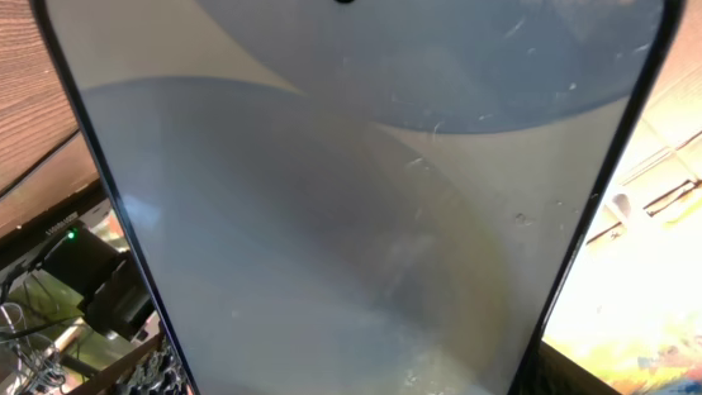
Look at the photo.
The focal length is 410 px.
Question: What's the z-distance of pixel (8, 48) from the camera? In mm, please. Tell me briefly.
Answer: I'd say 249 millimeters.

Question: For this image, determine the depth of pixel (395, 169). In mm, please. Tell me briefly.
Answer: It's 62 millimeters away.

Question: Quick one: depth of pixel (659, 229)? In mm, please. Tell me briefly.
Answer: 911 millimeters or so.

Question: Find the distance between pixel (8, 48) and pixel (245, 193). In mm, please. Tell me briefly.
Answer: Just about 278 millimeters.

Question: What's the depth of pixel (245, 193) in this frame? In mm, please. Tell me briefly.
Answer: I'd say 65 millimeters.

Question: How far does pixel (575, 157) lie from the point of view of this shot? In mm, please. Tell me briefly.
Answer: It's 59 millimeters away.

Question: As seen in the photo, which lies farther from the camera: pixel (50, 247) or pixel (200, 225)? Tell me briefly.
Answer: I'd go with pixel (50, 247).

